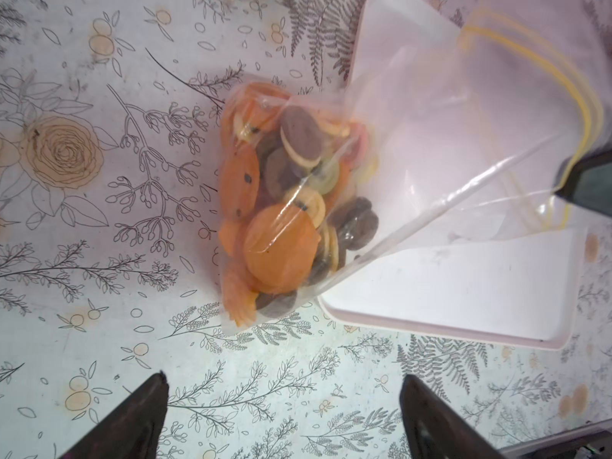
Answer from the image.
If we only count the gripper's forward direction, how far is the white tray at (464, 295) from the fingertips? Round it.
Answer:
15 centimeters or so.
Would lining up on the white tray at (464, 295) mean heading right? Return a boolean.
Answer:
true
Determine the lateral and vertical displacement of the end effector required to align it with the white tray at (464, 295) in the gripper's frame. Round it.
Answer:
You'd move 18 centimeters to the right and 8 centimeters down.
